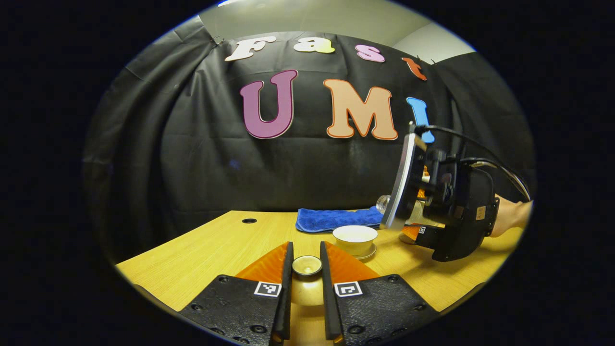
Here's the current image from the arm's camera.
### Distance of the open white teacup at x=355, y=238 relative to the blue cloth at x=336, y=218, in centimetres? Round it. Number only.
17

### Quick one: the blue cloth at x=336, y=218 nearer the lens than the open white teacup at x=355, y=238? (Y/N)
N

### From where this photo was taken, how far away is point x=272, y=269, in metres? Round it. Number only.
0.09

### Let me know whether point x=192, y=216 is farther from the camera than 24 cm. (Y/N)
Y

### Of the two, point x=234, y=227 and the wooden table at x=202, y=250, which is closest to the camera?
wooden table at x=202, y=250

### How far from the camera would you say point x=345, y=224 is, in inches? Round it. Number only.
15

